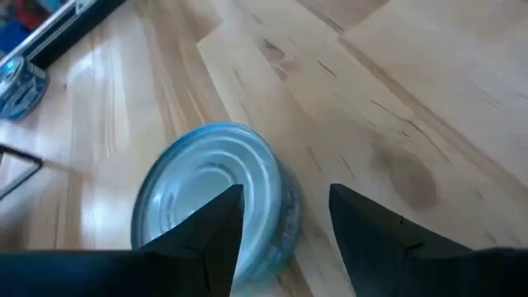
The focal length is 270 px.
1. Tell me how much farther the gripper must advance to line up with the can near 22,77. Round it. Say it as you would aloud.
Ten inches
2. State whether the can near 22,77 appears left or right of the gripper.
Left
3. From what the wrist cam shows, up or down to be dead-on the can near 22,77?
Up
